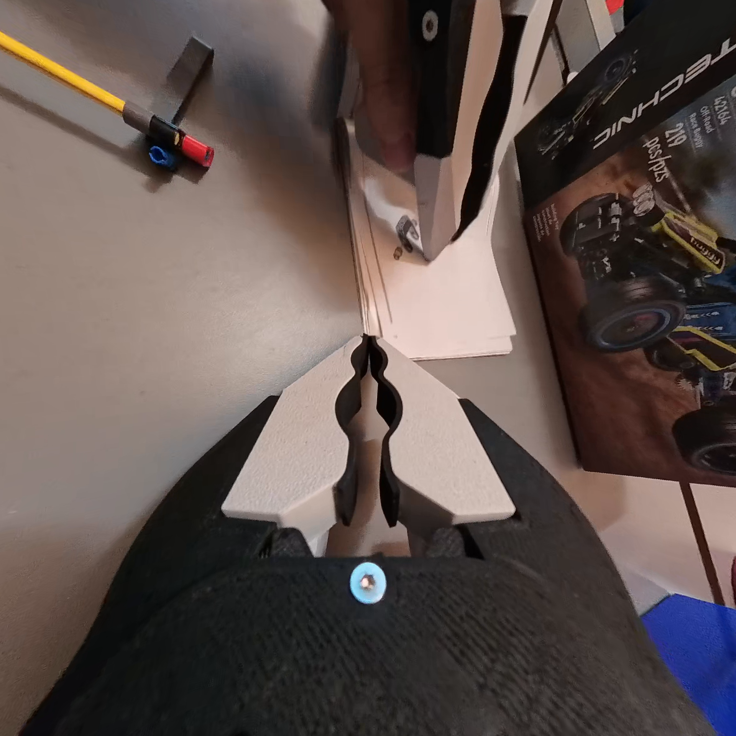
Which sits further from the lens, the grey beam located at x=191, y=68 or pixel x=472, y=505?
the grey beam located at x=191, y=68
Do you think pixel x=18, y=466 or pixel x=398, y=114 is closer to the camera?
Going with pixel x=18, y=466.
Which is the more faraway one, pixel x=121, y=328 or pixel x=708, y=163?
Pixel x=708, y=163, I'd say.
